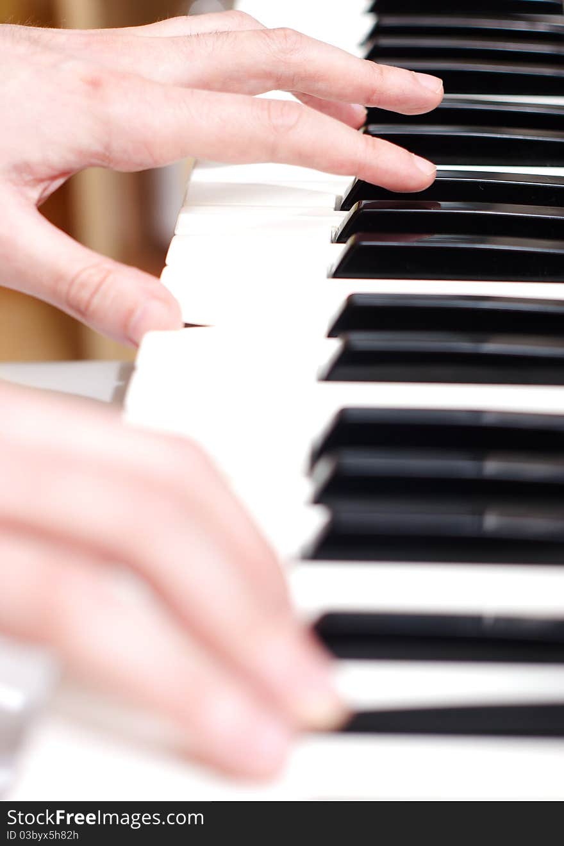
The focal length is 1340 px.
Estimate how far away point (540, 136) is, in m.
0.412
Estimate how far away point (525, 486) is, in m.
0.290
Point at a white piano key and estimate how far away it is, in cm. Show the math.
Location: (264, 186)
Opposite edges: (188, 184), (347, 188)
Size in pixels = √((347 - 188)² + (188 - 184)²) = 159 px
Actual size ≈ 4.8 cm
Depth = focal length × actual size / size in pixels = 1340 × 4.8 / 159 = 40.5 cm
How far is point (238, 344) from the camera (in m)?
0.325
